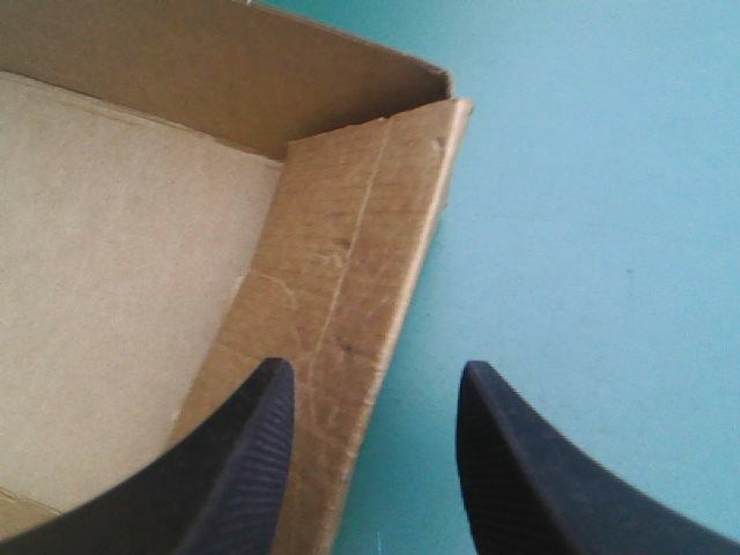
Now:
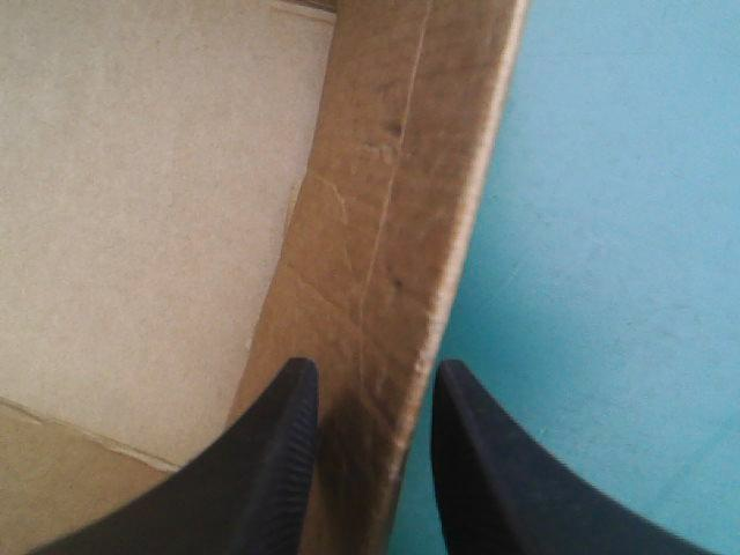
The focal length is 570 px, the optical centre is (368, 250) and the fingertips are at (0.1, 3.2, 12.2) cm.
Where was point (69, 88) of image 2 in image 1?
[92, 212]
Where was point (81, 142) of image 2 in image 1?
[95, 255]
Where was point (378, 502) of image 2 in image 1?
[333, 497]
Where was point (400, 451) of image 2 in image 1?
[351, 460]
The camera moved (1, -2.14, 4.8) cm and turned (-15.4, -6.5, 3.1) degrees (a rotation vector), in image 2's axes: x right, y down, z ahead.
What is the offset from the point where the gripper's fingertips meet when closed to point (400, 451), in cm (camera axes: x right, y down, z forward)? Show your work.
In image 1: (351, 460)
Lens distortion: small
Without the rotation = (351, 460) rotated by (15.4, 6.5, -3.1) degrees = (422, 297)
Disparity in y = 297 - 451 = -154 px
Pixels from centre = 297 - 250 = 47 px
Depth = (focal length * move down - pixels from centre * move ahead) / disparity = (570 * (-2.14) - 47 * 4.8) / (-154) = (-1219.8 - 225.6) / (-154) = -1445.4 / (-154) = 9.4 cm
Right of the camera = (x - centre x) * depth / focal length = (400 - 368) * 9.4 / 570 = 0.5 cm
Down from the camera = (y - centre y) * depth / focal length = (451 - 250) * 9.4 / 570 = 3.3 cm
From the fingertips = (right, down, depth) - fingertips = (0.5, 3.3, 9.4) - (0.1, 3.2, 12.2) = (0.4, 0.1, -2.8) cm
Would the fingertips close on that exact spot? maybe
